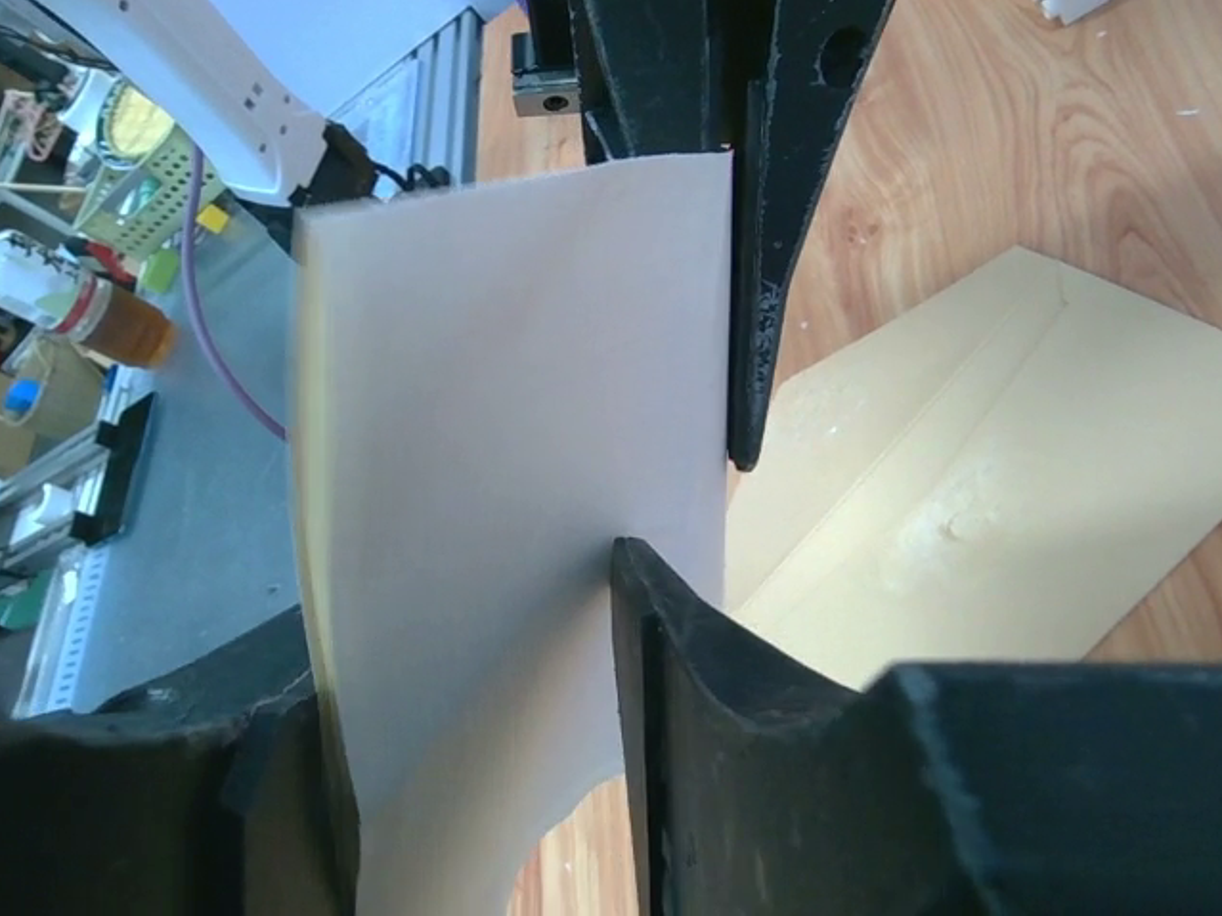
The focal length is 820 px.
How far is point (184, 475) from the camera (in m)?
0.777
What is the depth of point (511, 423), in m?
0.115
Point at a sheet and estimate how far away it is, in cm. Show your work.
Position in the image: (1014, 452)
Opposite edges: (876, 333), (1139, 600)
Span in the image = sqrt((1139 - 876)^2 + (600 - 333)^2) = 375 px
Actual span ≈ 15.4 cm
Distance from the camera = focal length * actual span / span in the image = 820 * 15.4 / 375 = 33.7 cm
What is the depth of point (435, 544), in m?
0.108
